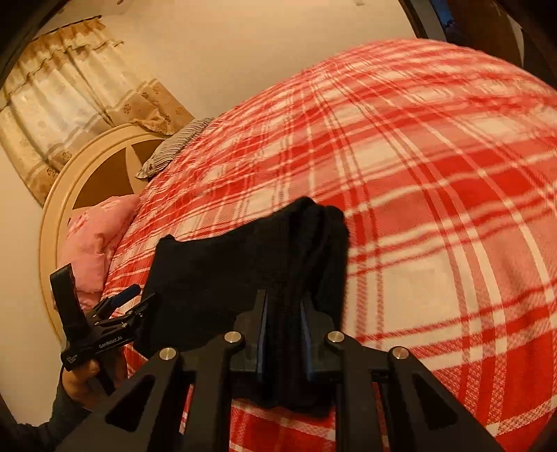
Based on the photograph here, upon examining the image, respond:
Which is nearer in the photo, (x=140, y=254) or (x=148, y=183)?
(x=140, y=254)

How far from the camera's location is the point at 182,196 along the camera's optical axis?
1.680ft

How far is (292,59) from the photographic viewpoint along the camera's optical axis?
1484 mm

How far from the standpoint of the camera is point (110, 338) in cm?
15.4

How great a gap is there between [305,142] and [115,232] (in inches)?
31.25

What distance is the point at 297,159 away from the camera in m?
0.312

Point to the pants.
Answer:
(243, 264)

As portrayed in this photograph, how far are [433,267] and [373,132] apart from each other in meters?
0.214

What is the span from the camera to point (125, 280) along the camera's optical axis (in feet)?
1.424

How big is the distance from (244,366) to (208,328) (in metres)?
0.121

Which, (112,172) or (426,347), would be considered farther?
(112,172)

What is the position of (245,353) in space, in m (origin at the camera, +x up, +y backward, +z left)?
(-0.043, -0.071, 0.013)

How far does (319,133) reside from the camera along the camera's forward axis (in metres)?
0.328

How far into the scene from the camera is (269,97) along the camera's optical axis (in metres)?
0.792

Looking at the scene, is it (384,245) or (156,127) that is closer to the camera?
(384,245)

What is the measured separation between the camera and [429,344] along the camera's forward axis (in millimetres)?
78

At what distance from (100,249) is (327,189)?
2.622 feet

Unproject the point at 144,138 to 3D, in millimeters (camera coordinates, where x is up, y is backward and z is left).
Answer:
(735, -1205, 992)
